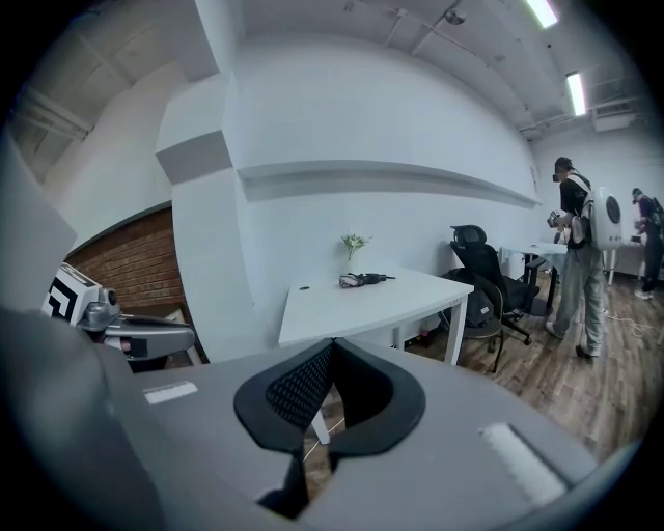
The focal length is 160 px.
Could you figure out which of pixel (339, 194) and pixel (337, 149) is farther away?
Pixel (339, 194)

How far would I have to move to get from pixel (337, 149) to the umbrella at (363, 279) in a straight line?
766 millimeters

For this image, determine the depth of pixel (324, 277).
1026 millimeters

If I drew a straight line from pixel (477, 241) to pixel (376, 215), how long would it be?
751 millimeters

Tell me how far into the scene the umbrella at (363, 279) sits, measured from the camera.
818 millimeters

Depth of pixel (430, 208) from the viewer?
1149 millimeters

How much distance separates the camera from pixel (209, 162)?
615 millimeters

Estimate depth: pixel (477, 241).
853 millimeters

